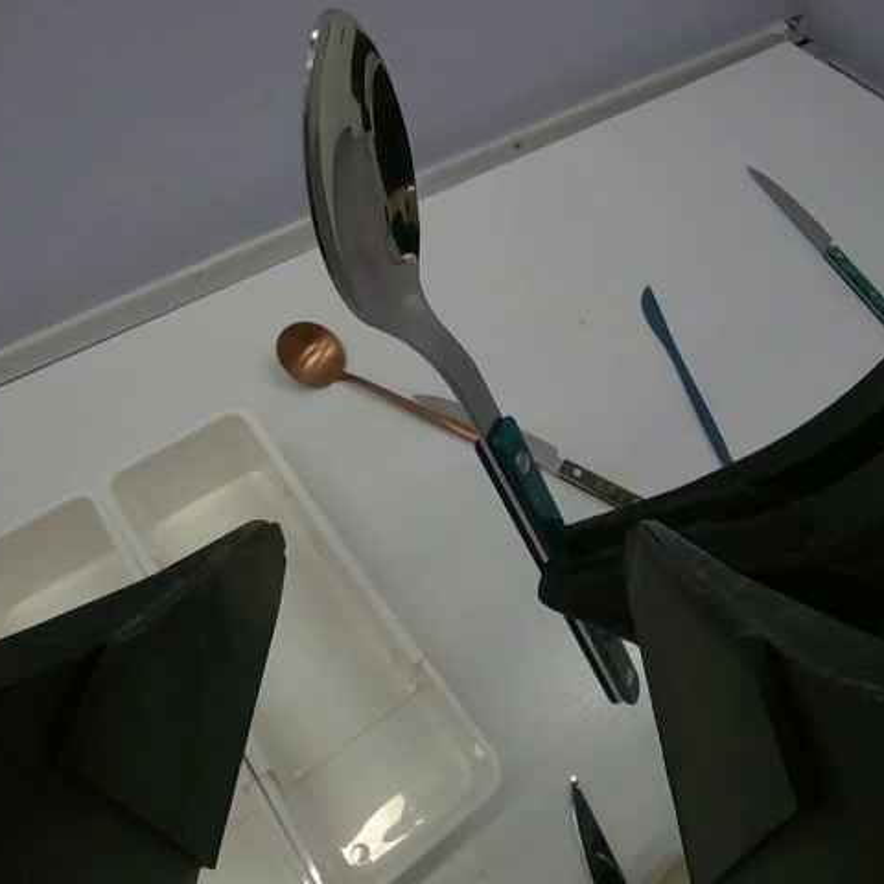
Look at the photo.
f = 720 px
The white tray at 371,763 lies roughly 11.6 in from the fingertips.
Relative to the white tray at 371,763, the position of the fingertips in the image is higher.
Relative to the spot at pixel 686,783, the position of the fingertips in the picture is higher.
